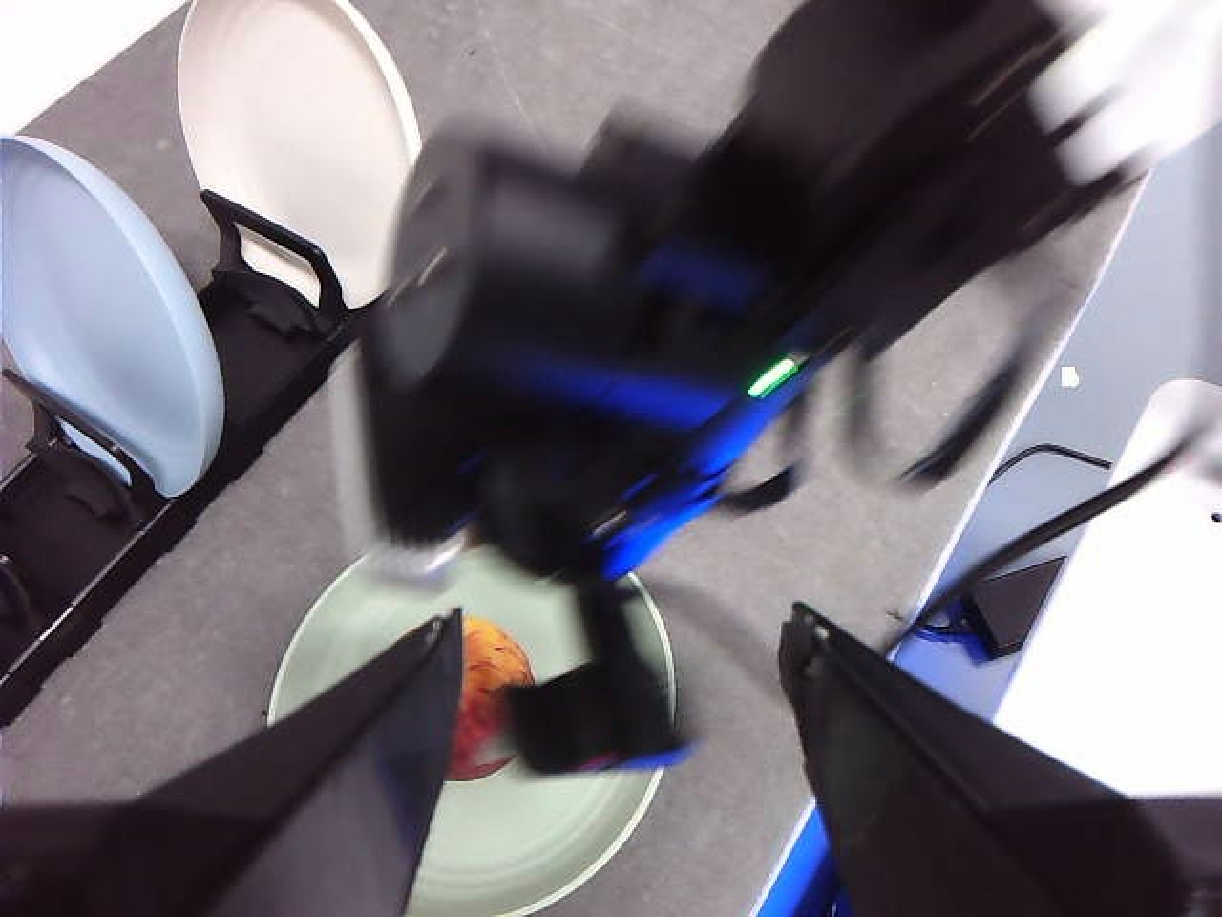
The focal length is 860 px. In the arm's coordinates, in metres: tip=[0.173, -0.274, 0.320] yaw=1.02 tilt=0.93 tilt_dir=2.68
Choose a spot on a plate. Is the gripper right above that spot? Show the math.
Plate: at (520, 839)
Spot straight below the gripper: (704, 890)
Gap right in the picture ~ -0.084 m
Gap up in the picture ~ 0.021 m
Picture right, in the arm's axes = (cos(yaw), sin(yaw)) = (cos(1.02), sin(1.02)) = (0.523, 0.852)
Picture up, in the arm's axes = (-sin(yaw), cos(yaw)) = (-0.852, 0.523)
Move = gap right * picture right + gap up * picture up = -0.084 * (0.523, 0.852) + 0.021 * (-0.852, 0.523) = (-0.062, -0.061) m
Goal = tip + move = (0.173, -0.274) + (-0.062, -0.061) = (0.111, -0.335) m
Distance to move = sqrt((-0.062)**2 + (-0.061)**2) = 0.087 m
Lined up (within 0.02 m)? 0.087 >= 0.02, so no
